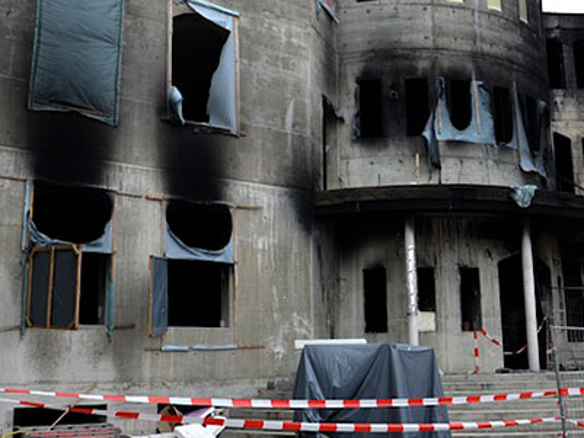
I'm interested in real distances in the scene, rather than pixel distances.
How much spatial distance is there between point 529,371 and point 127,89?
38.8ft

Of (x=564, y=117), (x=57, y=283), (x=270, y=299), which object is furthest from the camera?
(x=564, y=117)

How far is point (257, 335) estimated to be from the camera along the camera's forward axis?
17262 millimetres

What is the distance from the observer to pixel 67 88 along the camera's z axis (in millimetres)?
15463

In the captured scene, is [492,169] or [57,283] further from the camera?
[492,169]

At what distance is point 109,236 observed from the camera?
1575 cm

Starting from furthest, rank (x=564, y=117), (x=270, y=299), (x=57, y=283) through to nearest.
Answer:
(x=564, y=117) → (x=270, y=299) → (x=57, y=283)

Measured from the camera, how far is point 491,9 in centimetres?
2304

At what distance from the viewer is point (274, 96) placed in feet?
61.7

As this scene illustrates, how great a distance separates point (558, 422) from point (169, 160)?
9875 millimetres

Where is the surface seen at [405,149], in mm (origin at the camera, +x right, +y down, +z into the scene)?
(3304, -2040, 21620)

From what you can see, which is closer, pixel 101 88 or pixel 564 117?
pixel 101 88

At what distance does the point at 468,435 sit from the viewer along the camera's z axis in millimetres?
13872

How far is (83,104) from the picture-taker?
1564cm

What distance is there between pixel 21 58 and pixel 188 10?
4423 mm

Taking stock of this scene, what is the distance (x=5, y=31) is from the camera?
15.1 m

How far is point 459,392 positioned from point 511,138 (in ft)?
31.0

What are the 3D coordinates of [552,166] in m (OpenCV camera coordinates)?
(8.64, -1.74, 24.87)

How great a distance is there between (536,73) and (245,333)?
13.6 metres

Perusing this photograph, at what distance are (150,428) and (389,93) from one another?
11.9m

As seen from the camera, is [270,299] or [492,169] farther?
[492,169]

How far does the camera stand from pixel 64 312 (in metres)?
14.7

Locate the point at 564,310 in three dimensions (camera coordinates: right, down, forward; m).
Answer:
(8.29, 2.80, 22.86)
